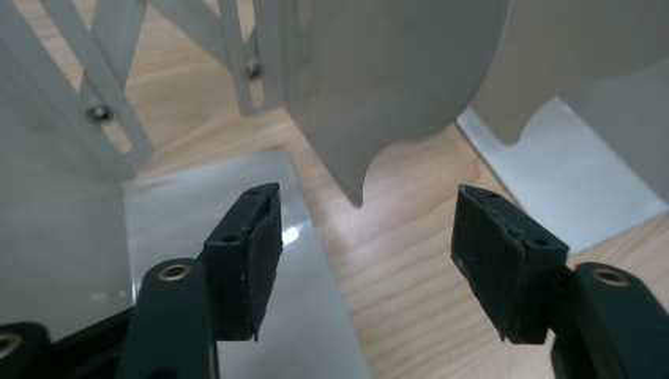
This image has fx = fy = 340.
Q: What distance is point (295, 248) from the camera at, in mm?
A: 164 mm.
Q: Estimate how far from the lens point (276, 103) is. Report lengths in mm.
A: 206 mm.
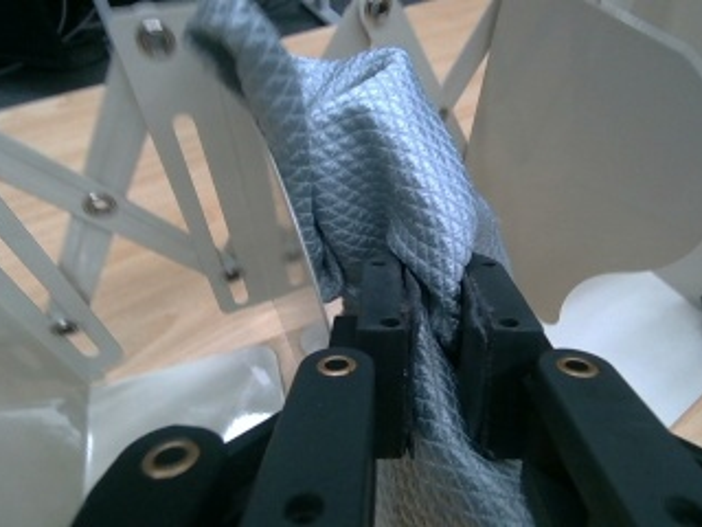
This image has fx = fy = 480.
Q: What distance is point (604, 481) from the camera at, in mm?
A: 49 mm.
Q: Estimate how far from the lens point (580, 117) is. Report lengths in mm.
A: 149 mm.
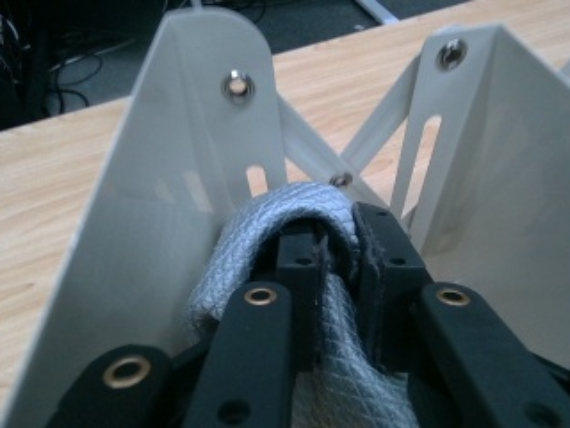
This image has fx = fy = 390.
Q: What distance is point (447, 93) from the camera at, in mm?
A: 129 mm.
Q: Estimate how far from the lens point (8, 106) is. Report lengths in mm.
A: 1188 mm.
